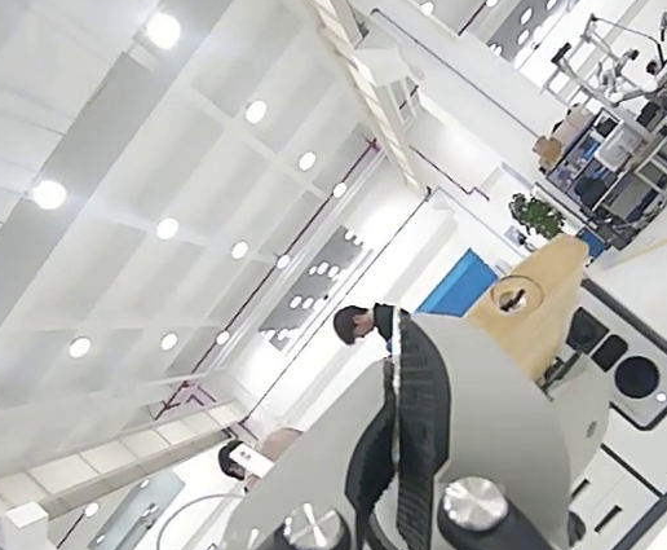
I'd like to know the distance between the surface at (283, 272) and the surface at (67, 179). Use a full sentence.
The surface at (283, 272) and the surface at (67, 179) are 2.90 meters apart.
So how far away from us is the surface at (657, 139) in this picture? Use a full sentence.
From the lens, the surface at (657, 139) is about 5.61 meters away.
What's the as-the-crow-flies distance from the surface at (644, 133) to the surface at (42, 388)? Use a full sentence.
The Euclidean distance from the surface at (644, 133) to the surface at (42, 388) measures 5.59 meters.
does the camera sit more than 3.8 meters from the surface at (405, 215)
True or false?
true
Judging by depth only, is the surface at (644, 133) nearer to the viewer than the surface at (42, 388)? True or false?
false
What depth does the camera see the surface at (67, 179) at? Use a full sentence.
The distance from the camera to the surface at (67, 179) is 3.93 meters.
